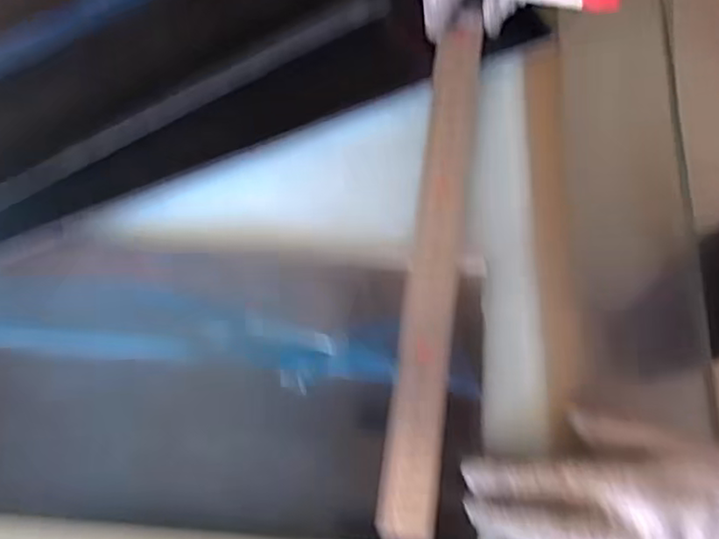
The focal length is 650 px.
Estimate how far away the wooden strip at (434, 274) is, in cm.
38.4
